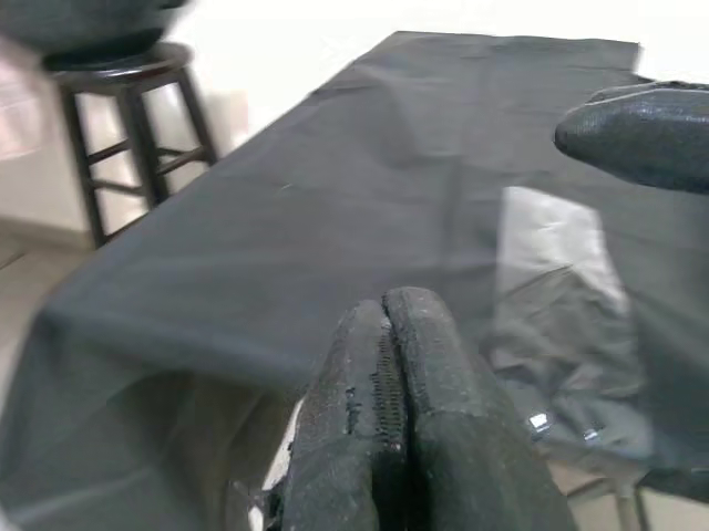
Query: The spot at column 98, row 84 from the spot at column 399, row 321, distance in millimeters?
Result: 913
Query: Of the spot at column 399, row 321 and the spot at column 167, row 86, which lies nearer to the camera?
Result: spot at column 399, row 321
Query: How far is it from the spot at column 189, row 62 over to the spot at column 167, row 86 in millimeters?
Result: 82
